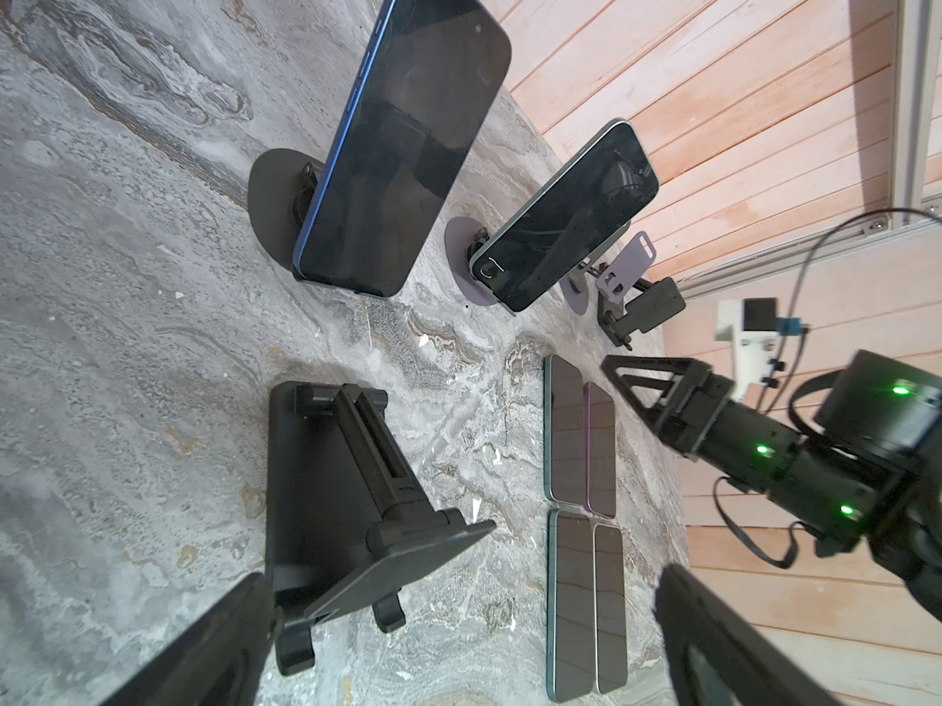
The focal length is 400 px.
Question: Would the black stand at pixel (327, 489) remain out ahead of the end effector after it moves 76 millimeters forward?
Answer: yes

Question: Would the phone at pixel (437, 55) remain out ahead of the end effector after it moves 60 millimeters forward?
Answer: yes

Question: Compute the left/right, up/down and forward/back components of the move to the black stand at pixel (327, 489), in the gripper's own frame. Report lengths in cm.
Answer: The gripper should go 7.6 centimeters to the left, 7.0 centimeters down and 10.3 centimeters forward.

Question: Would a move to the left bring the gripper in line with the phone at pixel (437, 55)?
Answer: yes

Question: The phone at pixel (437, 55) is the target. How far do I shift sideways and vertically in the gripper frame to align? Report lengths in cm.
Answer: The in-plane displacement from the gripper axis to the phone at pixel (437, 55) amounts to 1.2 centimeters to the left and 12.3 centimeters up.

